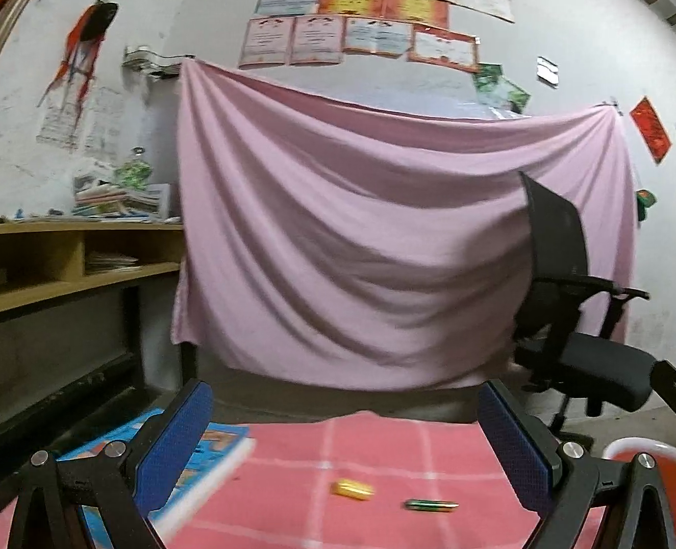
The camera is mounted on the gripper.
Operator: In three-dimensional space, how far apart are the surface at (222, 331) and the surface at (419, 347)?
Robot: Approx. 64.8 cm
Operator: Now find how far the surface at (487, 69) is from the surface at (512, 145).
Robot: Approx. 34.3 cm
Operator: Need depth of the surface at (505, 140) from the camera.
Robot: Approx. 93.7 cm
